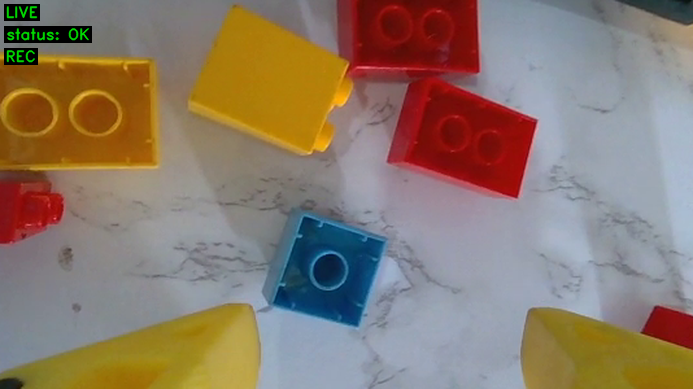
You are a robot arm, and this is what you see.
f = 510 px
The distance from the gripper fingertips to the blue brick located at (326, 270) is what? 7.7 centimeters
